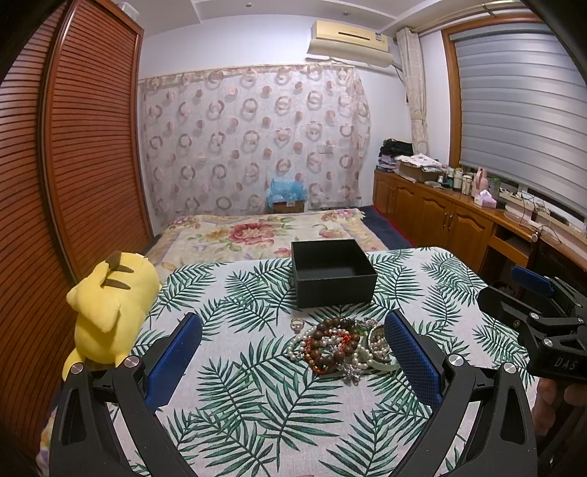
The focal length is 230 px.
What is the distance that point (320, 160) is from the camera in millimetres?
2131

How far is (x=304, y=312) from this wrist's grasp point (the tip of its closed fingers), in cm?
22.5

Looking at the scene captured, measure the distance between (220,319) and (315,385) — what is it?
0.177 metres

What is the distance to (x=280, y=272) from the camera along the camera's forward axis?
0.443m

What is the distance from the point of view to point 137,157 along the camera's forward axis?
100.7 cm

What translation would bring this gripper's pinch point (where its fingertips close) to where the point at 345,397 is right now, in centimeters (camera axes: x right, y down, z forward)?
(6.0, 13.4, 8.2)

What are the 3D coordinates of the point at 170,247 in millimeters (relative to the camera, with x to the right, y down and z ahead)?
(-637, -15, 1051)

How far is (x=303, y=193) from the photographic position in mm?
2150

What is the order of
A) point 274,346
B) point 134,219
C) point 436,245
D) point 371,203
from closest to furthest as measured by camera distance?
point 274,346, point 134,219, point 436,245, point 371,203

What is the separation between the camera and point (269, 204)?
210.1 centimetres

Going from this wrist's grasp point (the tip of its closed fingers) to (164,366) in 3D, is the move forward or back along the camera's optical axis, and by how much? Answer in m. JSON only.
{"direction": "back", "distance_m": 0.062}

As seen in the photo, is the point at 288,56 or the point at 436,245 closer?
the point at 436,245

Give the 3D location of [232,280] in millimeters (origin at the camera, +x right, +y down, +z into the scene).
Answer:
(-116, 59, 419)

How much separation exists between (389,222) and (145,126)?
2.349 meters

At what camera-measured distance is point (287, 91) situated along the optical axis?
1.775 m

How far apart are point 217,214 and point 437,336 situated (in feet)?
7.251

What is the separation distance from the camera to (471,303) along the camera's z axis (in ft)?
1.064

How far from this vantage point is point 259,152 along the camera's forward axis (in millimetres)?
2016

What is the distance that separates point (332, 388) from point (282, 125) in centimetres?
218.6

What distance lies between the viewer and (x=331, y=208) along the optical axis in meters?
2.317

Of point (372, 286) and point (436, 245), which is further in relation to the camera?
point (436, 245)

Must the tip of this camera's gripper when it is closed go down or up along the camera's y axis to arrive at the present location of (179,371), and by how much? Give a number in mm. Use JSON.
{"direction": "down", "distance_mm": 18}

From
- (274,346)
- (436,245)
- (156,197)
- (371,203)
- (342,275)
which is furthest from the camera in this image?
(371,203)

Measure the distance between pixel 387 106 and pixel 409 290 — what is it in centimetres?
239.9

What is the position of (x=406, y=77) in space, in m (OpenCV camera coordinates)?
(1.173, -1.788, 1.605)

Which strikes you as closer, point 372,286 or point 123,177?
point 372,286

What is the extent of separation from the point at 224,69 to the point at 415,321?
7.758ft
